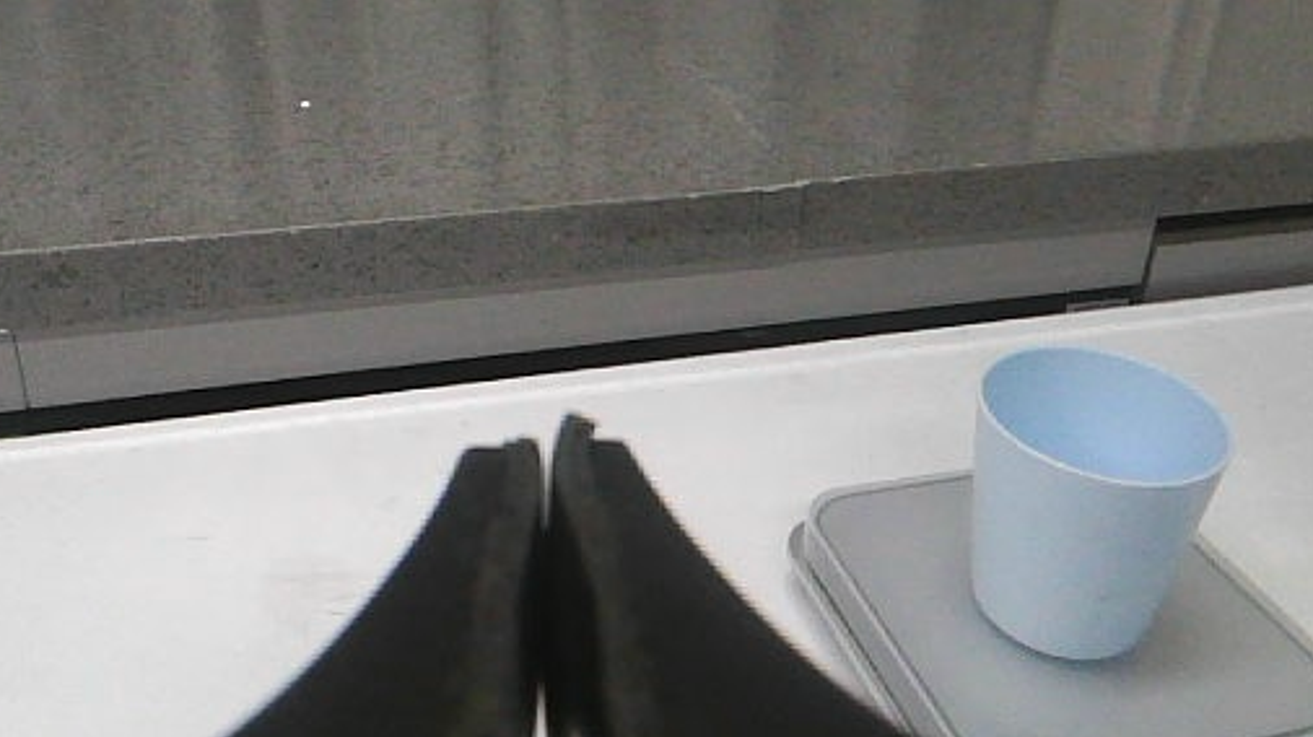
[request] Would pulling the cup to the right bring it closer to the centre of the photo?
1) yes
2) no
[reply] 2
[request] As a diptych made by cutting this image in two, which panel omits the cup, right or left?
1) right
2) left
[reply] 2
